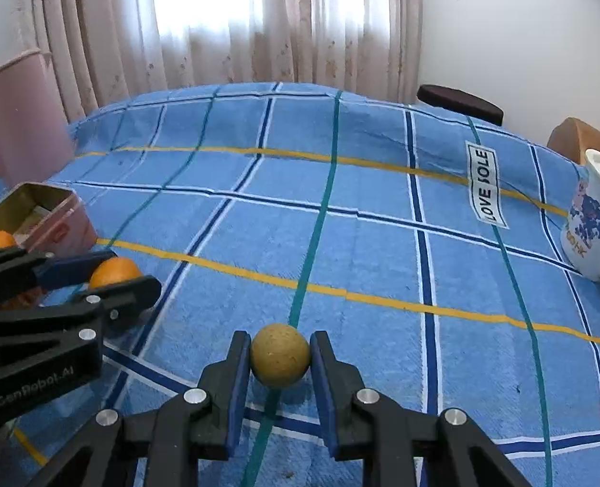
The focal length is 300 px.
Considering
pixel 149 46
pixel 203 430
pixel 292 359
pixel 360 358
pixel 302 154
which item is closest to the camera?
pixel 203 430

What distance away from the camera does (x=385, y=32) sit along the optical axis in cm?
150.4

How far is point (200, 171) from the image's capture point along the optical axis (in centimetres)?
27.7

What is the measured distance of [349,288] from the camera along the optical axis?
0.553 ft

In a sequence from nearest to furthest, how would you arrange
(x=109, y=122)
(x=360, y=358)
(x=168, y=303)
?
(x=360, y=358), (x=168, y=303), (x=109, y=122)

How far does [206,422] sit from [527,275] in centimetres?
23.1

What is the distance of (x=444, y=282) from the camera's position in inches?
6.73

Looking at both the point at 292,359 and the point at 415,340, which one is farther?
the point at 415,340

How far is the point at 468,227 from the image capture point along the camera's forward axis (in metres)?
0.21

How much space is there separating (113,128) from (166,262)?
0.32 m

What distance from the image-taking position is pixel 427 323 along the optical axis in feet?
0.49

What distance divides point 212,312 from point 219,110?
0.26 metres

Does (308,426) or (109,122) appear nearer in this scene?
(308,426)

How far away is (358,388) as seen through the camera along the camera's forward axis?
8.2 cm

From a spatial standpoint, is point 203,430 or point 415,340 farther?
point 415,340

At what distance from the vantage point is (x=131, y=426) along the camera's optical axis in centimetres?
6.0

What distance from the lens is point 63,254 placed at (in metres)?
0.17

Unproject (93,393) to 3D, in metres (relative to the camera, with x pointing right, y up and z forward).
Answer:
(-0.107, -0.077, 0.110)

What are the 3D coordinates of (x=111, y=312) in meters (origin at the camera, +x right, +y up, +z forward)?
(-0.085, -0.030, 0.111)

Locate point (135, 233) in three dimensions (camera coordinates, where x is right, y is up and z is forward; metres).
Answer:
(-0.129, 0.009, 0.206)

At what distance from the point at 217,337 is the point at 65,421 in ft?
0.33

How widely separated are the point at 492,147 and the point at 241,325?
0.956 ft
